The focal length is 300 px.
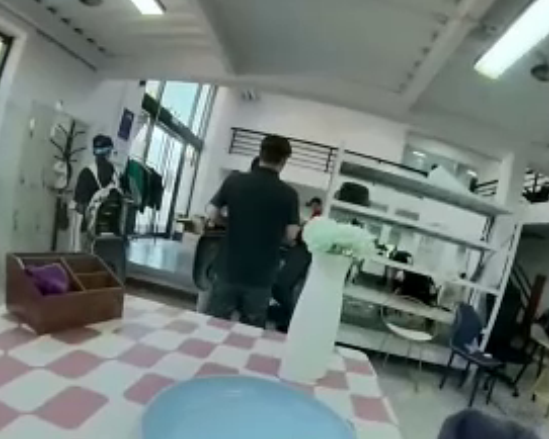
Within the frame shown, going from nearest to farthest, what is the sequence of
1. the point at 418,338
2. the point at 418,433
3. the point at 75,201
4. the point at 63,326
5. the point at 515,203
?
the point at 63,326 → the point at 418,433 → the point at 418,338 → the point at 75,201 → the point at 515,203

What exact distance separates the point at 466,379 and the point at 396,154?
12.705 feet

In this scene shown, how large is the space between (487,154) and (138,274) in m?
4.24

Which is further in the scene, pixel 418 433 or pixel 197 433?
pixel 418 433

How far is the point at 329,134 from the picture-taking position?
17.613 feet

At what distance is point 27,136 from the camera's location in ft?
8.29

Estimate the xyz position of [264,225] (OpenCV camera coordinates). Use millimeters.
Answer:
(-56, 32, 1699)

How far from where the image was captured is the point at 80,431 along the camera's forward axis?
250mm

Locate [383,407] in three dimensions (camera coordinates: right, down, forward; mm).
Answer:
(188, 316, 435)

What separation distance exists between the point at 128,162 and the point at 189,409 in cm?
486.4

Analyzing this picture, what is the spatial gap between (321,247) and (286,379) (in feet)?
0.80

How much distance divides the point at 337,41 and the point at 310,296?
9.457 ft

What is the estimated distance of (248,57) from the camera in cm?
333.8

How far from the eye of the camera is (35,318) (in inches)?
17.60

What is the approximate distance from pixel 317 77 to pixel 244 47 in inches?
32.53

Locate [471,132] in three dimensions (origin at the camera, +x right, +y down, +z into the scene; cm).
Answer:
(215.3, -107.0, 311.9)

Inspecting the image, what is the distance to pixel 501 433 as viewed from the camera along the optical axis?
12.6 cm

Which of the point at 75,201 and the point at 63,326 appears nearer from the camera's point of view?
the point at 63,326

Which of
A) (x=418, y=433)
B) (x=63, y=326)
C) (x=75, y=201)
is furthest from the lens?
(x=75, y=201)

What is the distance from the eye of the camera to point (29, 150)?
2.56 m

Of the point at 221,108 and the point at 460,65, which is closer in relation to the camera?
the point at 460,65

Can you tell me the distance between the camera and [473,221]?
337.2 centimetres

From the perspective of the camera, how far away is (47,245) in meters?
2.82
